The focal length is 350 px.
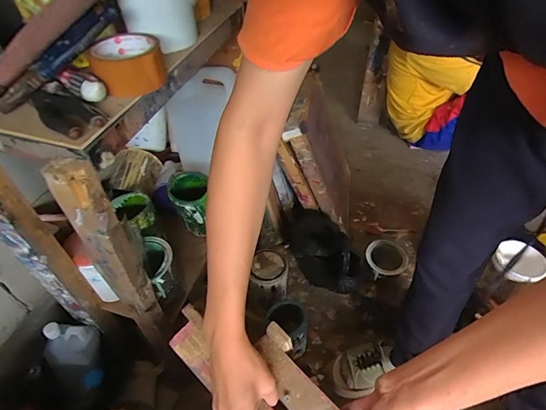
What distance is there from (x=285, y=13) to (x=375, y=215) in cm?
106.3

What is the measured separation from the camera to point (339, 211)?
1.105m

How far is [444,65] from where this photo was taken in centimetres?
117.5

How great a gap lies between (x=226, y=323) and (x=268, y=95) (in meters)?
0.220

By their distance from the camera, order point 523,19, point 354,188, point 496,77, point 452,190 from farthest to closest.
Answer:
point 354,188 > point 452,190 > point 496,77 > point 523,19

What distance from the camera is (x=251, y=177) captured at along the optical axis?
33.0 cm

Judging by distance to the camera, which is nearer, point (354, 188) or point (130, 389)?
point (130, 389)

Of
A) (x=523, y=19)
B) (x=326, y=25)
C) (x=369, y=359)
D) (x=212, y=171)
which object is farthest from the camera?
(x=369, y=359)

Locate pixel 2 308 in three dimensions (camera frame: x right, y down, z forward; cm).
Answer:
(-54.7, 20.9, 70.1)

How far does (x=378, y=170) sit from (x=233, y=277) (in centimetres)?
118.9

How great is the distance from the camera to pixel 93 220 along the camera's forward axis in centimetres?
43.7

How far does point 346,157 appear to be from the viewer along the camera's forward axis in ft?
4.693

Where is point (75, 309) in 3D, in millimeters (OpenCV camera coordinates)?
(-390, 205, 685)

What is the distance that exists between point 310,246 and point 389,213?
0.432 metres

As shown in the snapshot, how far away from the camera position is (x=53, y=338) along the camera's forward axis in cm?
69.6

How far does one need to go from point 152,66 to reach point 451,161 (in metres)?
0.456

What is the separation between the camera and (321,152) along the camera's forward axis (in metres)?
1.064

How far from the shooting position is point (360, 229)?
3.899 ft

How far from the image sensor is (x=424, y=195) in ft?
4.214

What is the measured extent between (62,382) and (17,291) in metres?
0.213

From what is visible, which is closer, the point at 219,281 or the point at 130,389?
the point at 219,281

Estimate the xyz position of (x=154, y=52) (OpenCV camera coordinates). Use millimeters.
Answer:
(-156, -201, 457)

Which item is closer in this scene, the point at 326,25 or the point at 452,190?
the point at 326,25
